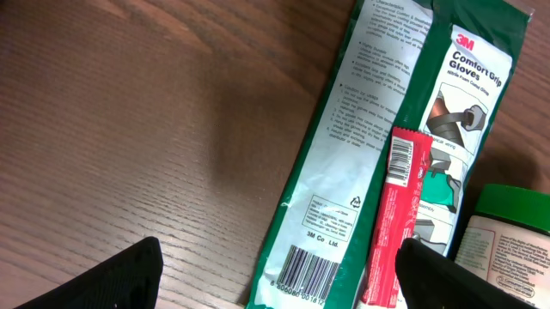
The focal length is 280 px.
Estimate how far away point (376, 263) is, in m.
0.190
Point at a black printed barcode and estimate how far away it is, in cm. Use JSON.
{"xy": [308, 273], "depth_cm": 19.2}
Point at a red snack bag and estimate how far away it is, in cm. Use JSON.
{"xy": [411, 142], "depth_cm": 19.6}
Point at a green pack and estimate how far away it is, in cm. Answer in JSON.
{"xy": [428, 55], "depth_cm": 20.0}
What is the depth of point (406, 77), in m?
0.198
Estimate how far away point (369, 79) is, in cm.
19.5
